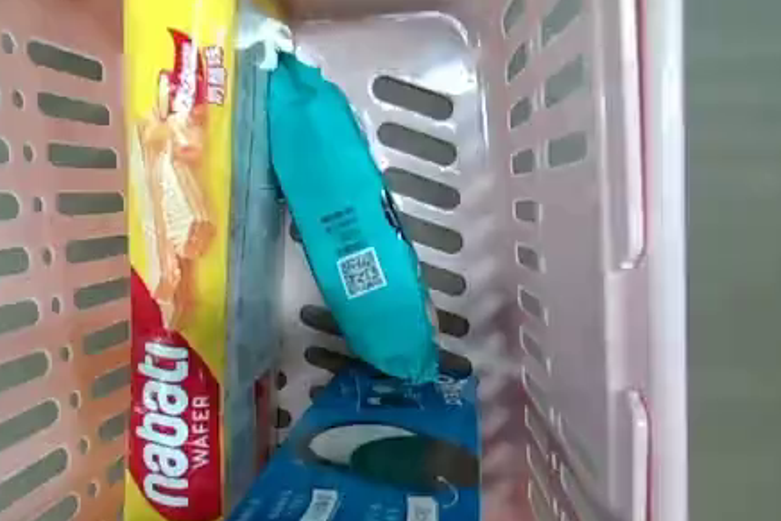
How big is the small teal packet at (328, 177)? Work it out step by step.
Physical size ~ 12.3 cm
Edges: (279, 57), (413, 382)
Size in the image = sqrt((413 - 279)**2 + (382 - 57)**2) = 352 px
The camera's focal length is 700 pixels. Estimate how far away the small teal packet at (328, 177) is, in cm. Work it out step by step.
Depth = focal length * physical size / size in the image = 700 * 12.3 / 352 = 24.5 cm
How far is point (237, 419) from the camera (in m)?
0.235
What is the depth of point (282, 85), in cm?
23.8
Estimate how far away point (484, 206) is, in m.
0.289
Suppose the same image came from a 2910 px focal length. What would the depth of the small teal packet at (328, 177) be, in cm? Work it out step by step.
Depth = focal length * physical size / size in the image = 2910 * 12.3 / 352 = 101.7 cm
